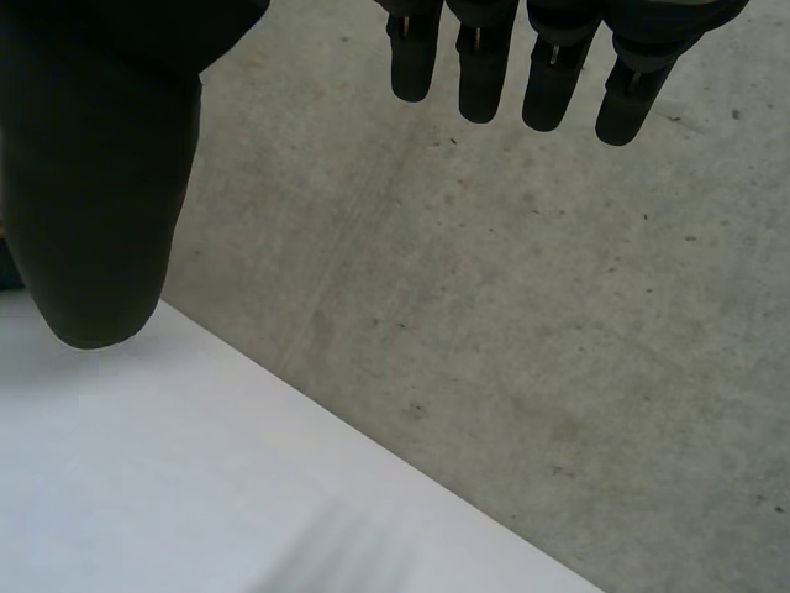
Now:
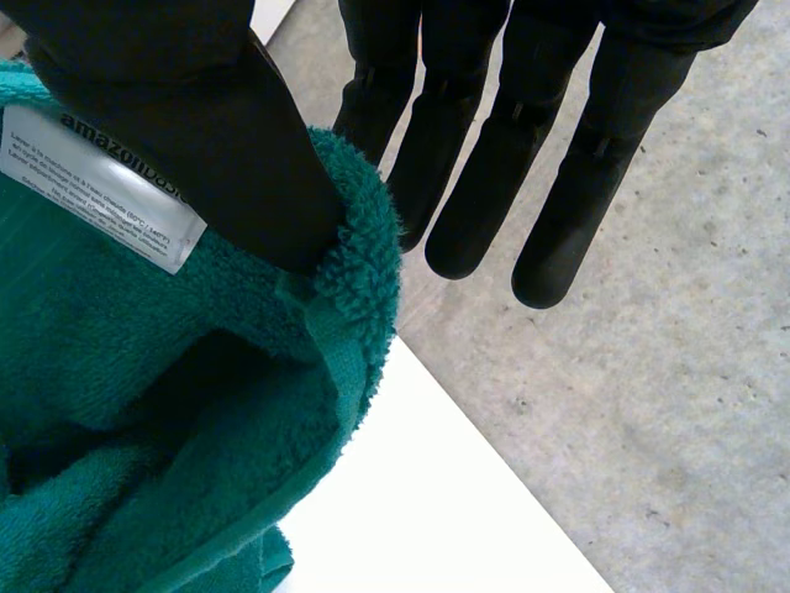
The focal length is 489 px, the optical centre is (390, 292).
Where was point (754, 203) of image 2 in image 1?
[557, 167]
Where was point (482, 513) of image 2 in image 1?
[402, 532]
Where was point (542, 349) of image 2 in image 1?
[420, 350]
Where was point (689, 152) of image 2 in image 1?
[493, 135]
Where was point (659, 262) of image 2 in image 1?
[497, 240]
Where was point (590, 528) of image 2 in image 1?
[511, 502]
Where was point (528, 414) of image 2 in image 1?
[426, 416]
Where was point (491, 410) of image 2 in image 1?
[391, 423]
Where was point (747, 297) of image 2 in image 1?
[576, 251]
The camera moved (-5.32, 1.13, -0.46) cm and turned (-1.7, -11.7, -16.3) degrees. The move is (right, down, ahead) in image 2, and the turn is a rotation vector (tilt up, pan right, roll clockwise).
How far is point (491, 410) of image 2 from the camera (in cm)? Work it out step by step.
Same point in image 1: (391, 423)
Lens distortion: small
Without the rotation = (391, 423) rotated by (1.7, 11.7, 16.3) degrees = (455, 419)
Disparity in x = 455 - 491 = -36 px
Pixels from centre = 455 - 390 = 65 px
Depth = (focal length * move right - pixels from centre * move ahead) / disparity = (489 * (-5.32) - 65 * (-0.46)) / (-36) = (-2601.48 - (-29.9)) / (-36) = -2571.58 / (-36) = 71.4 cm
